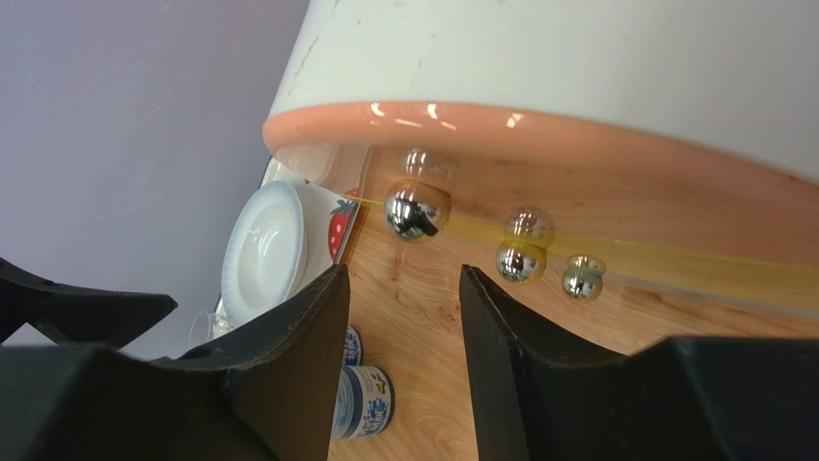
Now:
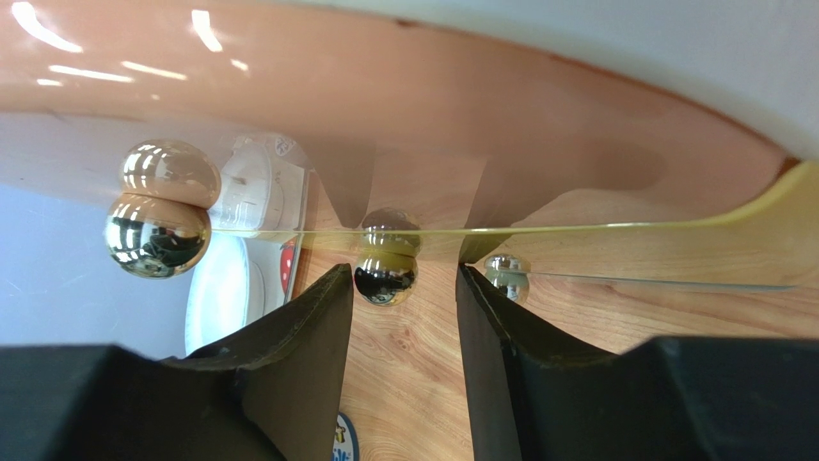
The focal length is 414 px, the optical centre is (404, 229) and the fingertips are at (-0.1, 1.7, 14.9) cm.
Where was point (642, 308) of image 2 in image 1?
[684, 318]
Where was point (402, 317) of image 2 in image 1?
[455, 294]
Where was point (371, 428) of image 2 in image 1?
[410, 385]
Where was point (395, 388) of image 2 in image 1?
[439, 354]
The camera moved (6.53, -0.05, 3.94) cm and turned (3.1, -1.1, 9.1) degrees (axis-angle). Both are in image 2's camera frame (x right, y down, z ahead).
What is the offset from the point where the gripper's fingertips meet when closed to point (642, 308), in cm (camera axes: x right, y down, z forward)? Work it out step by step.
Match in image 1: (684, 318)
Lens distortion: small
With the camera's turn undone = (684, 318) rotated by (-3.1, 1.1, -9.1) degrees = (711, 296)
Parallax in x = 711 - 642 = 69 px
Pixels from centre = 711 - 404 = 307 px
Depth = (focal length × move right - pixels from centre × move ahead) / parallax = (414 × 6.53 - 307 × 3.94) / 69 = (2703.42 - 1209.58) / 69 = 1493.84 / 69 = 21.6 cm
Right of the camera ≈ 12.6 cm
Down from the camera ≈ 4.2 cm
Offset = (right, down, depth) - fingertips = (12.6, 4.2, 21.6) - (-0.1, 1.7, 14.9) = (12.7, 2.5, 6.7) cm
Would the fingertips close on that exact spot? no
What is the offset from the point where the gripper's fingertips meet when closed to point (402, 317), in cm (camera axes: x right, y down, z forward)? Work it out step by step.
Match in image 1: (455, 294)
Lens distortion: small
With the camera's turn undone = (455, 294) rotated by (-3.1, 1.1, -9.1) degrees = (475, 308)
Parallax in x = 475 - 402 = 73 px
Pixels from centre = 475 - 404 = 71 px
Depth = (focal length × move right - pixels from centre × move ahead) / parallax = (414 × 6.53 - 71 × 3.94) / 73 = (2703.42 - 279.74) / 73 = 2423.68 / 73 = 33.2 cm
Right of the camera = (x - centre x) × depth / focal length = (402 - 404) × 33.2 / 414 = -0.2 cm
Down from the camera = (y - centre y) × depth / focal length = (317 - 229) × 33.2 / 414 = 7.1 cm
Offset = (right, down, depth) - fingertips = (-0.2, 7.1, 33.2) - (-0.1, 1.7, 14.9) = (-0.1, 5.4, 18.3) cm
Would the fingertips close on that exact spot? no
